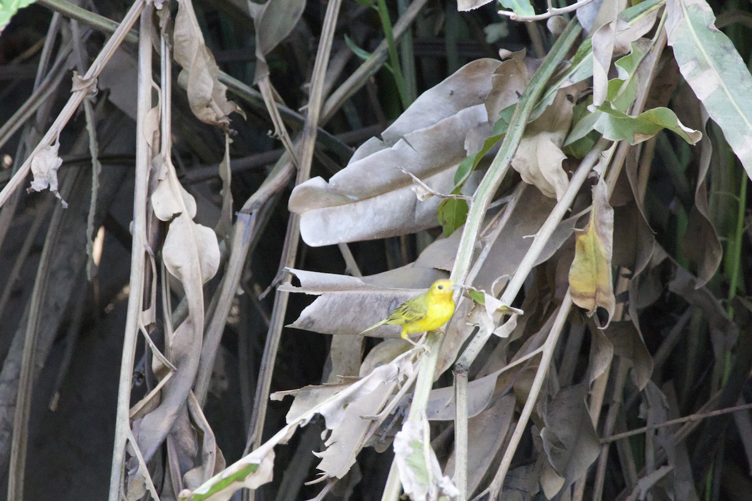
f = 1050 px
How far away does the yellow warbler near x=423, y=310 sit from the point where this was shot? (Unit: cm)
around 117.7 cm
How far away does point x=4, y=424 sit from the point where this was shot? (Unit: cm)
around 161.4 cm
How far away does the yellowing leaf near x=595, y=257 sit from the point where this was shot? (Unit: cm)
around 117.3 cm
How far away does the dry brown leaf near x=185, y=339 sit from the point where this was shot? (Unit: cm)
around 126.6 cm
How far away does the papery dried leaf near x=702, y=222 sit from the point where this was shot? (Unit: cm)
around 140.5 cm
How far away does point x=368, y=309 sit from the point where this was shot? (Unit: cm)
around 122.5 cm
